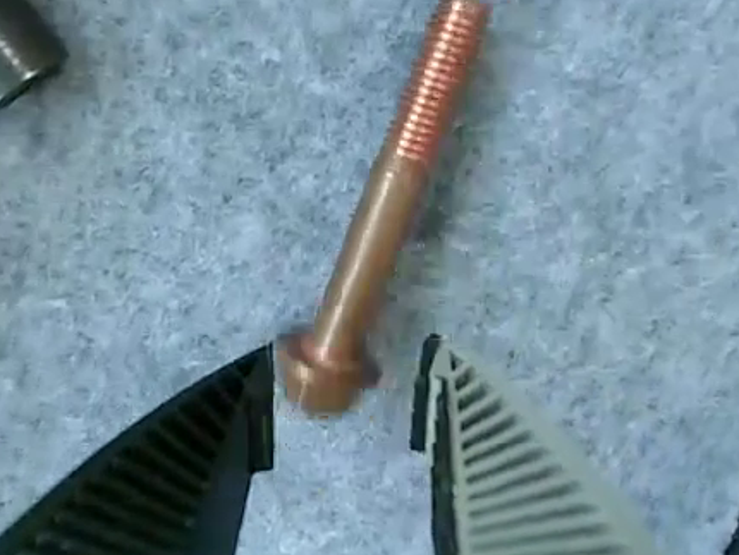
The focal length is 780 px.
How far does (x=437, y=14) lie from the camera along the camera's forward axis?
128 mm

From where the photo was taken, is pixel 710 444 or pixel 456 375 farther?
pixel 710 444

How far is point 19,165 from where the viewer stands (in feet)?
0.446

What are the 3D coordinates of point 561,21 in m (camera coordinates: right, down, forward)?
(0.032, -0.043, 0.132)

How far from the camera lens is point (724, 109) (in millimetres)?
141

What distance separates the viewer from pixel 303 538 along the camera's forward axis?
0.598 ft

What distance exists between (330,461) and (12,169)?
90 mm

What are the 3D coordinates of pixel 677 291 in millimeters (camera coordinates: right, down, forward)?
(59, 2, 157)

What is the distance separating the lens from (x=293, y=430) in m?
0.168

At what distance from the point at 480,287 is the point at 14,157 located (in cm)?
9.1

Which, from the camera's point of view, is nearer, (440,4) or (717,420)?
(440,4)

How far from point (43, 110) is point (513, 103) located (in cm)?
8.2

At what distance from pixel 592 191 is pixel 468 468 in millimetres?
69

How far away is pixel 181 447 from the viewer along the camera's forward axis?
0.102m

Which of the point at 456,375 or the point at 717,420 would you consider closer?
the point at 456,375

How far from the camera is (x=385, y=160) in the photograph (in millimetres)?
137

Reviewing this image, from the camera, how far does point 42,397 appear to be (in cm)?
15.9

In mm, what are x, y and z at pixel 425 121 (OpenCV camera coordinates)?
(9, -27, 133)

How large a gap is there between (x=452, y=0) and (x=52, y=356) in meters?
0.103

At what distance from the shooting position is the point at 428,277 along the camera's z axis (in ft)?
0.500

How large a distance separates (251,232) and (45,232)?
3.9cm
